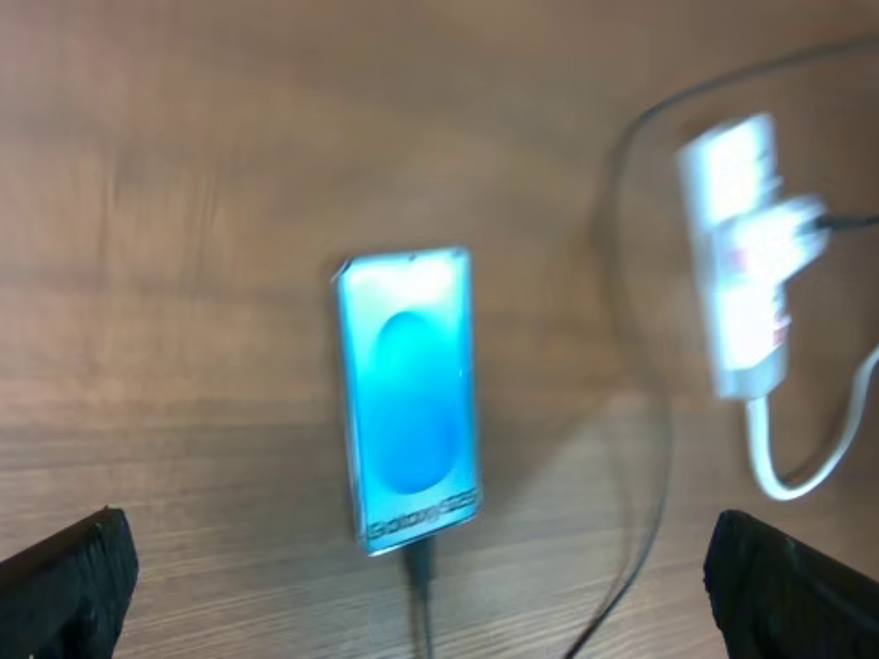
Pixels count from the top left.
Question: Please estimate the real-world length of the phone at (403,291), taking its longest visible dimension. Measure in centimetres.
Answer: 14.8 cm

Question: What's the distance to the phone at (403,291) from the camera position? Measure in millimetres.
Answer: 289 mm

